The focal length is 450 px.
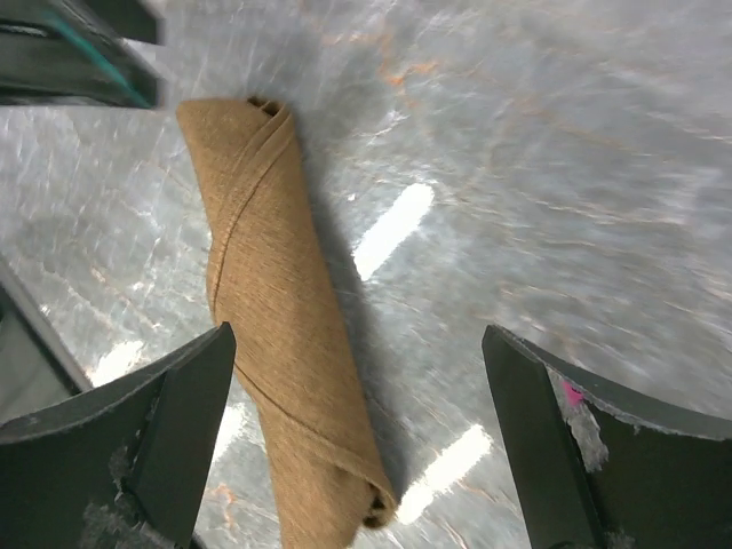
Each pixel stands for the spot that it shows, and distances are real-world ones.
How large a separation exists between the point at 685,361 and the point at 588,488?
6.00 inches

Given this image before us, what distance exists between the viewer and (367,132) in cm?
24.9

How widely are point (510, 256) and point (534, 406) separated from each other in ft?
0.41

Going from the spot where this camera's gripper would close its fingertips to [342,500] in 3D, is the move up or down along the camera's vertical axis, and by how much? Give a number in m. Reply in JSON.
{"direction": "down", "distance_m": 0.083}

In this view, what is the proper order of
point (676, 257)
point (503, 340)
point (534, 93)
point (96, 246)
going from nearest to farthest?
point (503, 340) < point (676, 257) < point (534, 93) < point (96, 246)

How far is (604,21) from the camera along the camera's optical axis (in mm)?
206

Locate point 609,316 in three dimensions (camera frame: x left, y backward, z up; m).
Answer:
(-0.114, -0.207, -0.019)

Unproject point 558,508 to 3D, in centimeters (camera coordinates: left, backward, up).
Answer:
(-4.2, -9.5, -5.0)

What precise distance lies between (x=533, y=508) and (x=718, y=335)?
143mm

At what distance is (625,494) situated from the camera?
71mm

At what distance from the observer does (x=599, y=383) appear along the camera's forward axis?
0.10 meters

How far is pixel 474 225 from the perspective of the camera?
0.750 feet

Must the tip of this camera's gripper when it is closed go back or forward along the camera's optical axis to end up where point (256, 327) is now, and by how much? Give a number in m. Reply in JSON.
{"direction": "forward", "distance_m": 0.075}

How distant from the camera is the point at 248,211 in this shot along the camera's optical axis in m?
0.22

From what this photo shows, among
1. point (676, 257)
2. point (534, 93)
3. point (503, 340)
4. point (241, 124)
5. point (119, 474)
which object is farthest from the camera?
point (241, 124)

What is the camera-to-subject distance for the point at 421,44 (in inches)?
9.33

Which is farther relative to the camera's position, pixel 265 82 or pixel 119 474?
pixel 265 82

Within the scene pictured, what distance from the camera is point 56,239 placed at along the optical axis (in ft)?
1.11

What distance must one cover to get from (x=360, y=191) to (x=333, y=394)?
0.11m

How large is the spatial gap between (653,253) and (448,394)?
0.12m

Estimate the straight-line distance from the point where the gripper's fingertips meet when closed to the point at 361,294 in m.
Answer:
0.10

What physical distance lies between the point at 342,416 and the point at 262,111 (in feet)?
0.56

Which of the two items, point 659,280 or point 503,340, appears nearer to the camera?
point 503,340

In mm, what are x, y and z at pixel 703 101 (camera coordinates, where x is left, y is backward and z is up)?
(-148, -193, 76)

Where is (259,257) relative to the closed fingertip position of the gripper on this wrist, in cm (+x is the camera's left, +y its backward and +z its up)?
(5.0, -7.3, 3.0)

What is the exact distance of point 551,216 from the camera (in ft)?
0.71
